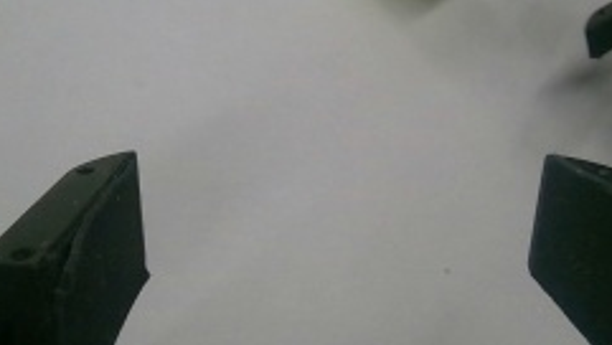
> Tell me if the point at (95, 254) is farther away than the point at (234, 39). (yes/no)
No
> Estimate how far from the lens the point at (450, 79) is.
10.7 inches
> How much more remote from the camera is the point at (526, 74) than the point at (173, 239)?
4.3 inches
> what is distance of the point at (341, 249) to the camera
8.1 inches
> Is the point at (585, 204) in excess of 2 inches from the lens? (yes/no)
Yes
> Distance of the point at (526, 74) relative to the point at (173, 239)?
8.2 inches
